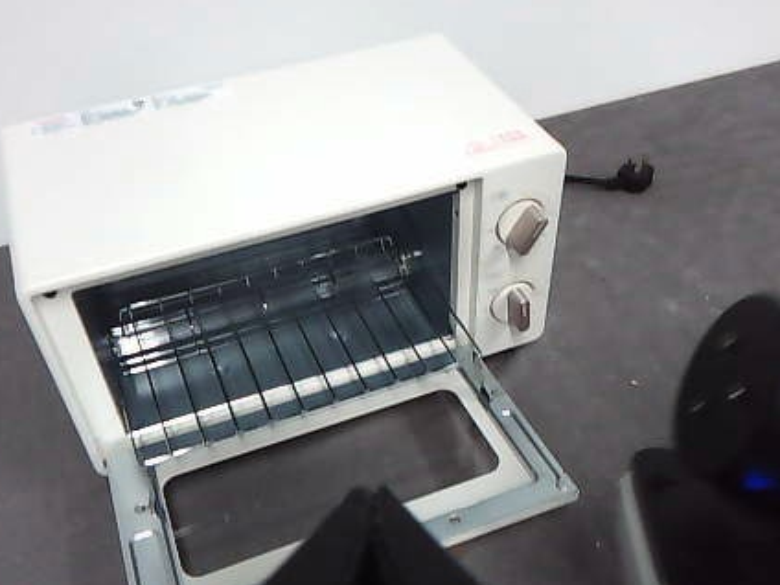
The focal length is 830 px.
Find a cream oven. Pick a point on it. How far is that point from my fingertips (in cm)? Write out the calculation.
Where the fingertips would meet: pixel (368, 515), depth ≈ 13.3 cm
Cream oven: pixel (265, 146), depth ≈ 57.4 cm
Forward = object depth − fingertip depth = 57.4 − 13.3 = 44.1 cm
Right of the fingertips ≈ -7.1 cm
Down from the fingertips ≈ -16.5 cm
Total distance = √(forward² + right² + down²) = √(44.1² + (-7.1)² + (-16.5)²) = 47.6 cm
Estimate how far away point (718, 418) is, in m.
0.281
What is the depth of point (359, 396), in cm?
62.8
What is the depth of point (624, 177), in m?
0.864
